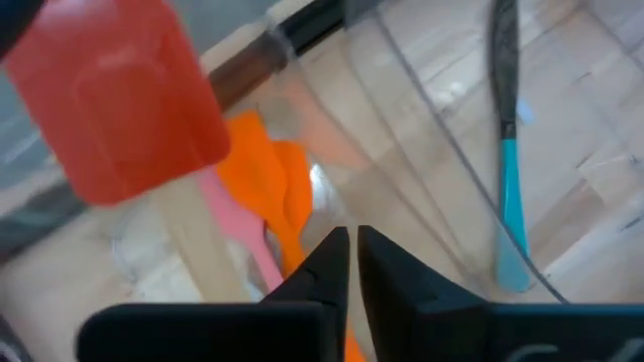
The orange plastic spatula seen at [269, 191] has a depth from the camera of 21.6 cm.
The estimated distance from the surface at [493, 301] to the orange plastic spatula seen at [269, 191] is 16.6 cm.
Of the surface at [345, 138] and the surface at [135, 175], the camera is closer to the surface at [135, 175].
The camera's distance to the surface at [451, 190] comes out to 22.6 cm.
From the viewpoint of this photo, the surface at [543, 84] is 23.8 cm away.
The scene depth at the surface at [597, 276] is 22.0 cm.
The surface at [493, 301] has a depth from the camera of 21.5 cm.
